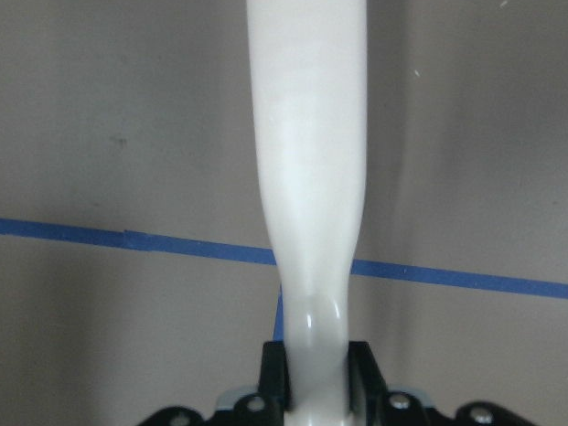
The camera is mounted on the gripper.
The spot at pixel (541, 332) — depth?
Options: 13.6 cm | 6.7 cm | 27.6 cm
27.6 cm
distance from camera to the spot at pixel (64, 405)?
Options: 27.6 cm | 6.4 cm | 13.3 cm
27.6 cm
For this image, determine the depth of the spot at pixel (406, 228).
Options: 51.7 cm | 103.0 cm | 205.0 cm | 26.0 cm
26.0 cm
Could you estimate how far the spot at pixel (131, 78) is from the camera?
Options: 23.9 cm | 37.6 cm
23.9 cm
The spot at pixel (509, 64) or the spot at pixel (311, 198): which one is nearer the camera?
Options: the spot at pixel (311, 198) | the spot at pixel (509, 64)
the spot at pixel (311, 198)
